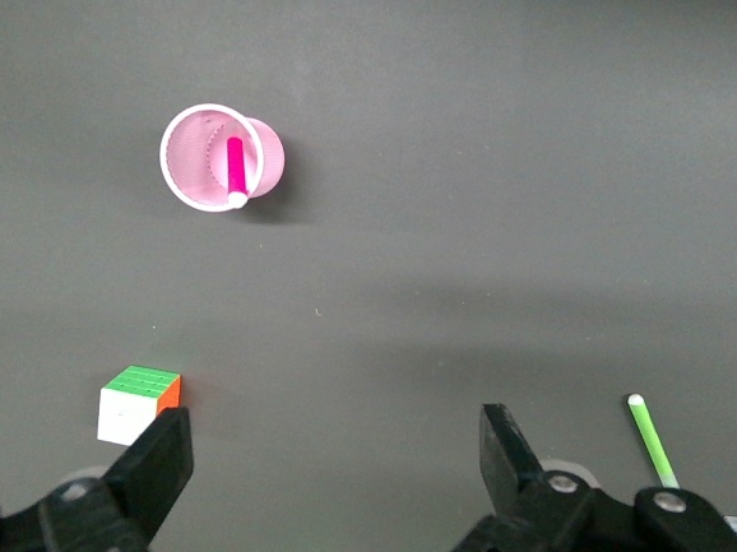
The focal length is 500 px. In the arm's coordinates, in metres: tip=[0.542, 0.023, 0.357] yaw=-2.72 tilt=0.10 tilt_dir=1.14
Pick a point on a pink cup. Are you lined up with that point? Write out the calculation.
Pink cup: pixel (195, 137)
Where the gripper would land: (384, 258)
Error right in the image ≈ -0.174 m
Error up in the image ≈ 0.125 m
Image right, in the arm's axes = (cos(yaw), sin(yaw)) = (cos(-2.72), sin(-2.72)) = (-0.912, -0.409)
Image up, in the arm's axes = (-sin(yaw), cos(yaw)) = (0.409, -0.912)
Move = error right * image right + error up * image up = -0.174 * (-0.912, -0.409) + 0.125 * (0.409, -0.912) = (0.210, -0.043) m
New position = tip + move = (0.542, 0.023) + (0.210, -0.043) = (0.752, -0.020) m
Length of the move = sqrt(0.210^2 + (-0.043)^2) = 0.214 m
Lined up (within 0.02 m)? 0.214 >= 0.02, so no
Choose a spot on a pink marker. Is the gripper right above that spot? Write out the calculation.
Pink marker: pixel (239, 195)
Where the gripper would land: (384, 258)
Error right in the image ≈ -0.114 m
Error up in the image ≈ 0.072 m
Image right, in the arm's axes = (cos(yaw), sin(yaw)) = (cos(-2.72), sin(-2.72)) = (-0.912, -0.409)
Image up, in the arm's axes = (-sin(yaw), cos(yaw)) = (0.409, -0.912)
Move = error right * image right + error up * image up = -0.114 * (-0.912, -0.409) + 0.072 * (0.409, -0.912) = (0.133, -0.019) m
New position = tip + move = (0.542, 0.023) + (0.133, -0.019) = (0.675, 0.004) m
Length of the move = sqrt(0.133^2 + (-0.019)^2) = 0.134 m
Lined up (within 0.02 m)? 0.134 >= 0.02, so no
